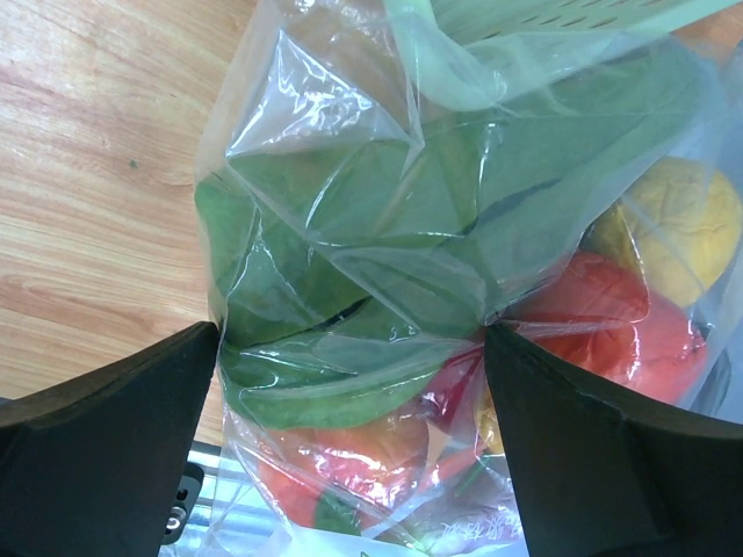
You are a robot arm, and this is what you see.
### How should I move, left or right, to get my gripper in line with the red fruit at (630, 337)?
Right

### What's the camera depth reading for the red fruit at (630, 337) in cm?
Roughly 14.7 centimeters

